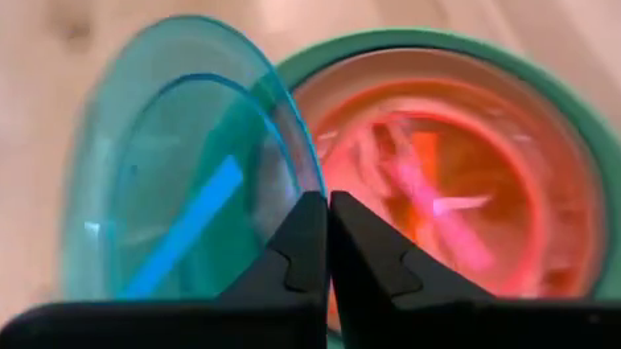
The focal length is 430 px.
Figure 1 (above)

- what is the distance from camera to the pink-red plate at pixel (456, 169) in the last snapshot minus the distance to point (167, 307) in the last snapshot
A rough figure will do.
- approximately 22 cm
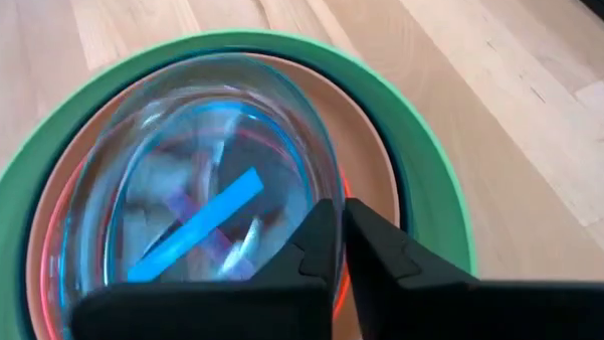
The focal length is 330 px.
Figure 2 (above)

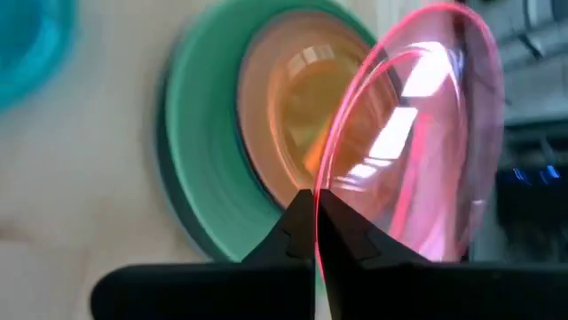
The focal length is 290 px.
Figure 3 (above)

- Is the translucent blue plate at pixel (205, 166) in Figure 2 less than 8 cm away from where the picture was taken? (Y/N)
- N
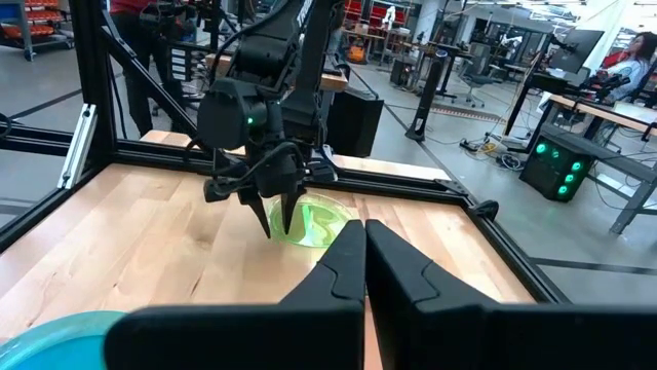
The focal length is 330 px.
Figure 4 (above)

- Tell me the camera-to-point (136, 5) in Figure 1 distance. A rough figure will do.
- approximately 36 cm
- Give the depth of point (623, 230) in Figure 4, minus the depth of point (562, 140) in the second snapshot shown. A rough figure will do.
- 252 cm
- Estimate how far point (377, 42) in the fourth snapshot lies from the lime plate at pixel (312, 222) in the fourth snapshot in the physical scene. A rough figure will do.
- approximately 528 cm
